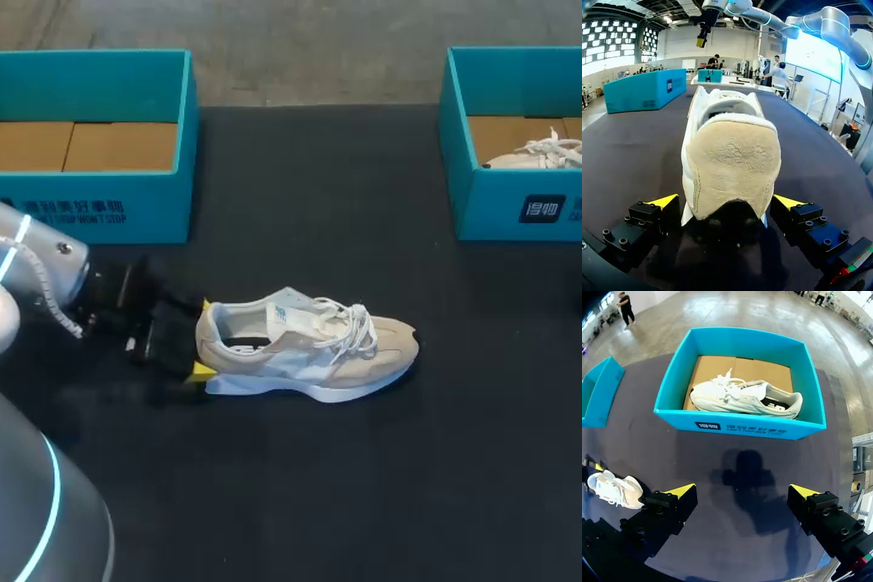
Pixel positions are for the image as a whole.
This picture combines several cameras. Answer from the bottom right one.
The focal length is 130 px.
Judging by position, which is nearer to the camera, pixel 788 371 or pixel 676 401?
pixel 676 401

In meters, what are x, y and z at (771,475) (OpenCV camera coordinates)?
(0.121, 0.111, 0.334)

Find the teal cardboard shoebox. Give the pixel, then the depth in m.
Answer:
[741,421], 0.240 m

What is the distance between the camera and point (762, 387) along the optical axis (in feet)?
0.801

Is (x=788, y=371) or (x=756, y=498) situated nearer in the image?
(x=756, y=498)

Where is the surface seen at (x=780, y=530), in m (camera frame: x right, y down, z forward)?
(0.158, 0.298, 0.298)

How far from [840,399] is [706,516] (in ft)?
2.282

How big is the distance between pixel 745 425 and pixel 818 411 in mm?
181

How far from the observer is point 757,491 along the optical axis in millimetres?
327

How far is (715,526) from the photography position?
30.8 cm

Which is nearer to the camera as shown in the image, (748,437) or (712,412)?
(712,412)

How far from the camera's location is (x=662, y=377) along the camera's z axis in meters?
0.405

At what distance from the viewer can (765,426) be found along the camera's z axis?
25.9 cm

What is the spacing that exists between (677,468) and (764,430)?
0.855 feet

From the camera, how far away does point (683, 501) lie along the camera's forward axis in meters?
0.082

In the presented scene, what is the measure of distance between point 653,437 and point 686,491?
0.343 metres

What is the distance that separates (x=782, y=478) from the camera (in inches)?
13.06

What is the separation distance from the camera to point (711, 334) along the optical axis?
0.307 metres
